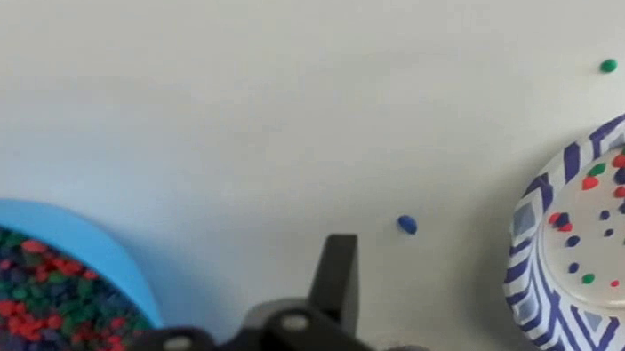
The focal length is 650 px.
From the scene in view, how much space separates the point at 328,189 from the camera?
31.6 cm

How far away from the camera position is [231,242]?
330mm

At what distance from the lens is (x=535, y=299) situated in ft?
0.989

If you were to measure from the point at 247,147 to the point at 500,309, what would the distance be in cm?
16.1

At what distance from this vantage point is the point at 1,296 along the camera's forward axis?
0.292m

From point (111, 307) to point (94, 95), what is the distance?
0.305 ft

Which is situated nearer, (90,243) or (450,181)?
(90,243)

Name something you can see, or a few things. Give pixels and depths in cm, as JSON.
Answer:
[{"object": "blue bowl", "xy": [97, 249], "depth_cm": 28.6}]

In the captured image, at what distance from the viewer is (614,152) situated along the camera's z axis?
0.982ft

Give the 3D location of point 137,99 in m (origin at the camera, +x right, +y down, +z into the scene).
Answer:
(-0.075, -0.033, 0.301)

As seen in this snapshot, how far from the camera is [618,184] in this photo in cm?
30.7

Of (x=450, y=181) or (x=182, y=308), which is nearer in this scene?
(x=450, y=181)

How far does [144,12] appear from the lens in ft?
0.936

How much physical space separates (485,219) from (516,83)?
0.235 feet

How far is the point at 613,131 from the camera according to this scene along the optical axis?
0.261 meters

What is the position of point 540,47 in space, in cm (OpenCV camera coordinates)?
(10.2, -5.8, 28.3)

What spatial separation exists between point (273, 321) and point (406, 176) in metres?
0.204

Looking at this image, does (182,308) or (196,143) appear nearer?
(196,143)
